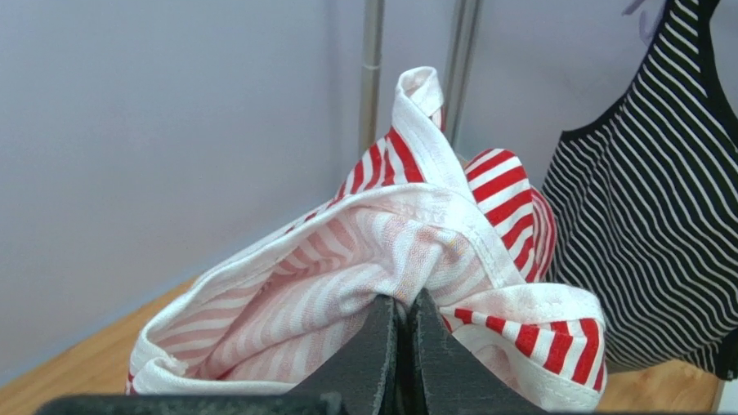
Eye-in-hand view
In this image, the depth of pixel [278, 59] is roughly 643 mm.
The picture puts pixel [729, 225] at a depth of 359 mm.
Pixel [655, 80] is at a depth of 455 mm.
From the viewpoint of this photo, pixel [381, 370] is 88 mm away.
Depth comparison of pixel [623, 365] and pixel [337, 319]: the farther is pixel [623, 365].
